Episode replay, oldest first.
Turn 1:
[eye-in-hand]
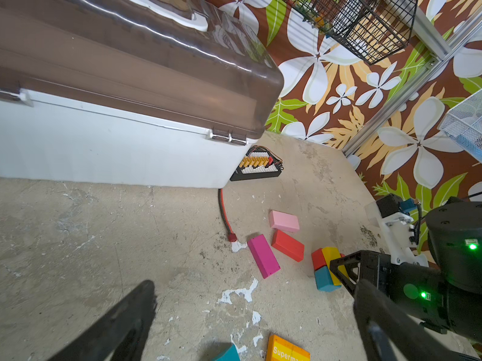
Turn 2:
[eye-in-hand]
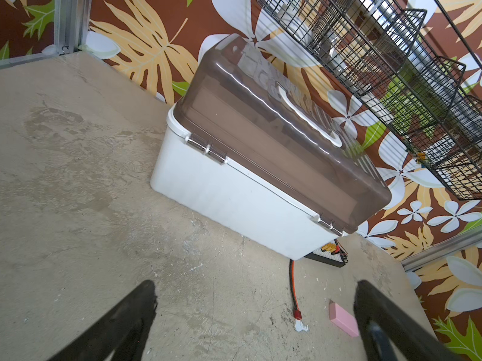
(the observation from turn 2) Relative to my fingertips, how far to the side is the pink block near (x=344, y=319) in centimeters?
right: 17.3cm
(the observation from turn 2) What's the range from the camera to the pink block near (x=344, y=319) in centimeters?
roughly 38.5cm
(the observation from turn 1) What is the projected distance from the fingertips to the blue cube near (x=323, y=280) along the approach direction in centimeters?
roughly 17.6cm
